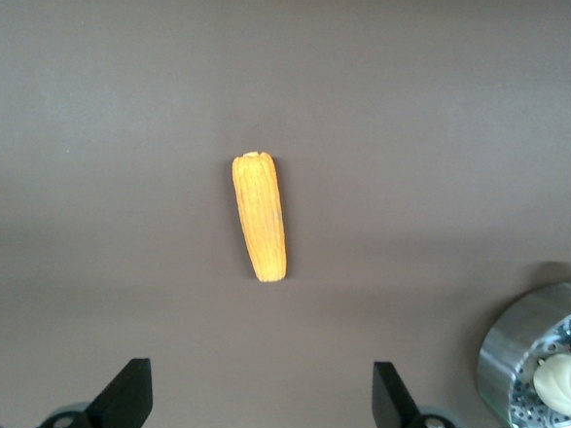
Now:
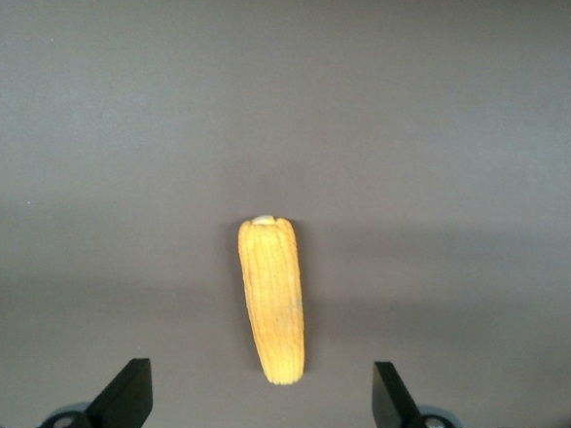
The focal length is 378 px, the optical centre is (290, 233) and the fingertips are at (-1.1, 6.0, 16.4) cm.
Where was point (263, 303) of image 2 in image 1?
[253, 215]
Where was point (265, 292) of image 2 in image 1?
[253, 207]
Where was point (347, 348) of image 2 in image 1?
[320, 256]
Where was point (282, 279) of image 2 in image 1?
[266, 197]
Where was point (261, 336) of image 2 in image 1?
[252, 242]
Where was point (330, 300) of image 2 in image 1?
[305, 218]
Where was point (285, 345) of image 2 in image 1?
[270, 249]
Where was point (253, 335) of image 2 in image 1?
[246, 242]
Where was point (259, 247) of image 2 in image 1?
[247, 172]
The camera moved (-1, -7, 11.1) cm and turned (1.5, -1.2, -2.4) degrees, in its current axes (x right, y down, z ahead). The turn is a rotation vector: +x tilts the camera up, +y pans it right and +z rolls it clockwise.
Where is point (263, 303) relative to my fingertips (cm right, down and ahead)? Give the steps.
In image 1: (253, 215)
Lens distortion: small
Corrected for the turn = (253, 215) rotated by (-1.5, 1.2, 2.4) degrees = (262, 224)
Parallax in y = 224 − 303 = -79 px
Pixels from centre = 224 − 233 = -9 px
Depth = (focal length × move down − pixels from centre × move ahead) ÷ parallax = (378 × (-7) − (-9) × 11.1) ÷ (-79) = (-2646 − (-99.9)) ÷ (-79) = -2546.1 ÷ (-79) = 32.2 cm
Right of the camera = (x − centre x) × depth ÷ focal length = (263 − 290) × 32.2 ÷ 378 = -2.3 cm
Down from the camera = (y − centre y) × depth ÷ focal length = (303 − 233) × 32.2 ÷ 378 = 6.0 cm
From the fingertips = (right, down, depth) − fingertips = (-2.3, 6.0, 32.2) − (-1.1, 6.0, 16.4) = (-1.2, 0.0, 15.8) cm
Between the fingers? no
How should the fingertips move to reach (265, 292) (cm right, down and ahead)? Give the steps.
In image 1: (253, 207)
Lens distortion: small
Corrected for the turn = (253, 207) rotated by (-1.5, 1.2, 2.4) degrees = (262, 216)
Parallax in y = 216 − 292 = -76 px
Pixels from centre = 216 − 233 = -17 px
Depth = (focal length × move down − pixels from centre × move ahead) ÷ parallax = (378 × (-7) − (-17) × 11.1) ÷ (-76) = (-2646 − (-188.7)) ÷ (-76) = -2457.3 ÷ (-76) = 32.3 cm
Right of the camera = (x − centre x) × depth ÷ focal length = (265 − 290) × 32.3 ÷ 378 = -2.1 cm
Down from the camera = (y − centre y) × depth ÷ focal length = (292 − 233) × 32.3 ÷ 378 = 5.0 cm
From the fingertips = (right, down, depth) − fingertips = (-2.1, 5.0, 32.3) − (-1.1, 6.0, 16.4) = (-1.0, -1.0, 15.9) cm
Between the fingers? no
